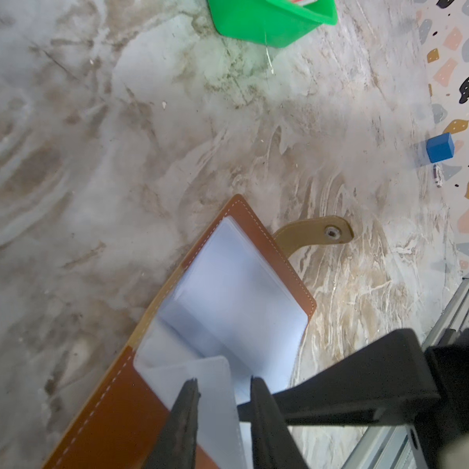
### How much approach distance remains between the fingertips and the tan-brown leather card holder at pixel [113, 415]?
5 millimeters

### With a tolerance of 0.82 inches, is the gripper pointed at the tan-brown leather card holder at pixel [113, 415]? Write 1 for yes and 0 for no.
0

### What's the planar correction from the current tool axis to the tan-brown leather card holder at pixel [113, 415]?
left 46 millimeters, down 21 millimeters

